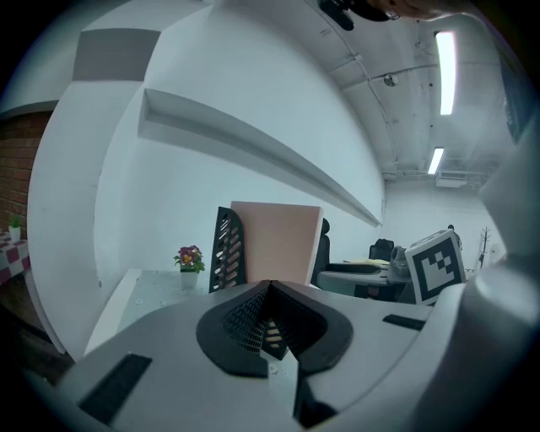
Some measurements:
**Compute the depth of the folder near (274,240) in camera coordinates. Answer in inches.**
9.4 inches.

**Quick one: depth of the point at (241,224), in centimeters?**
28.5 centimeters.

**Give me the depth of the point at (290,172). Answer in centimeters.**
93.4 centimeters.

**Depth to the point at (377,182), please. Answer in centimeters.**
268.1 centimeters.

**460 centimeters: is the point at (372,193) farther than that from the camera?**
No.

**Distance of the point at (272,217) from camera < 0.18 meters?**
No.

